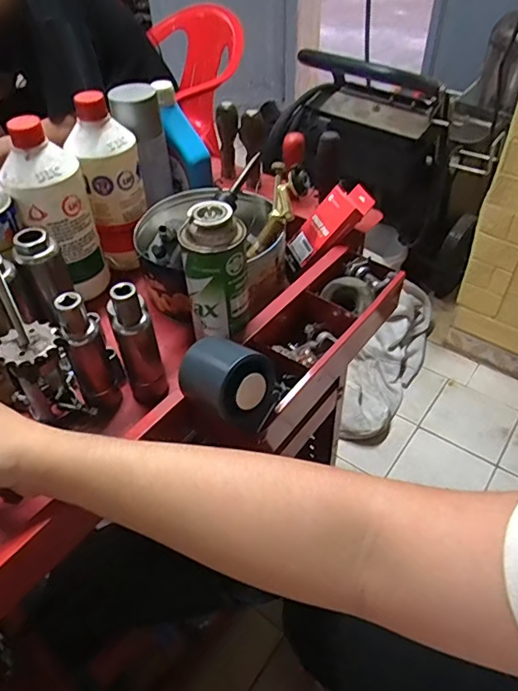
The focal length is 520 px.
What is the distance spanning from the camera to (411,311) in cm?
149.4

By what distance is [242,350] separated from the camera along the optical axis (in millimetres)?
420

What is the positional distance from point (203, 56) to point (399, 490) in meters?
1.784

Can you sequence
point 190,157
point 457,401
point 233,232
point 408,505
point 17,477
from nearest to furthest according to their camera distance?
1. point 408,505
2. point 17,477
3. point 233,232
4. point 190,157
5. point 457,401

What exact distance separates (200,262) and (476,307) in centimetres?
116.3

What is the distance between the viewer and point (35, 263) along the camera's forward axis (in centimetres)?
55.1

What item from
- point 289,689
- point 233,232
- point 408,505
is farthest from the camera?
point 289,689

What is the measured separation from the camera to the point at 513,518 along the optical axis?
0.273 m

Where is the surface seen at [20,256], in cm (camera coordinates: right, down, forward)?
(-25.1, -9.3, 54.3)

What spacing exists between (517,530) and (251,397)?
206 millimetres

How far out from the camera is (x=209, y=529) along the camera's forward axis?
35.7 cm

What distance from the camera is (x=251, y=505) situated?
13.86 inches

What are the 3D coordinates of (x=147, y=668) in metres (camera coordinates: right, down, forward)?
(-0.188, 0.543, 0.868)

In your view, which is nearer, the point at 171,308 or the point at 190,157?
the point at 171,308

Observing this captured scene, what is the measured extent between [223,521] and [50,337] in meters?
0.252

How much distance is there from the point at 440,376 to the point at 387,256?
1.304 feet

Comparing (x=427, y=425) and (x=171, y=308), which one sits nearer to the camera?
(x=171, y=308)

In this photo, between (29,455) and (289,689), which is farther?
(289,689)

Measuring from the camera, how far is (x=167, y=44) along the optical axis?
1818mm

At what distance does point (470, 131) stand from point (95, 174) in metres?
1.620

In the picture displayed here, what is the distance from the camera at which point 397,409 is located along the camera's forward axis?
140.3 centimetres

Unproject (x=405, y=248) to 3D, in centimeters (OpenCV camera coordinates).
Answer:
(44.7, -29.6, 157.7)

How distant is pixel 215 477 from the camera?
0.365 meters
